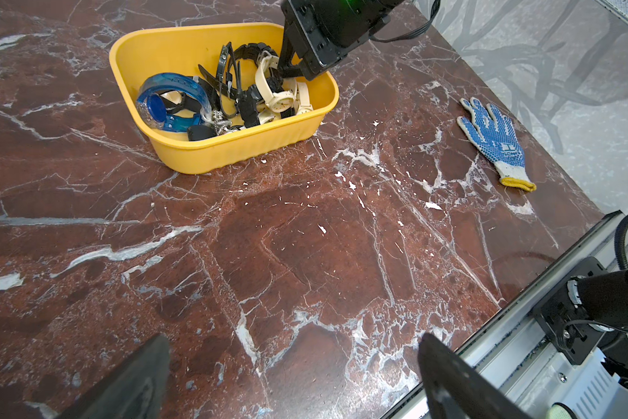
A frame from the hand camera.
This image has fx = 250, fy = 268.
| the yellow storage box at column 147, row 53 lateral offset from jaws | Left by 17.5 cm |
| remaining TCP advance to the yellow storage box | 27.3 cm |
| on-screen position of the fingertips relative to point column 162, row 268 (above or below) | Below |
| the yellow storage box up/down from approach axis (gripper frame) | Up by 11.1 cm |
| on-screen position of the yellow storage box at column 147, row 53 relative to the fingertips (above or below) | Above |
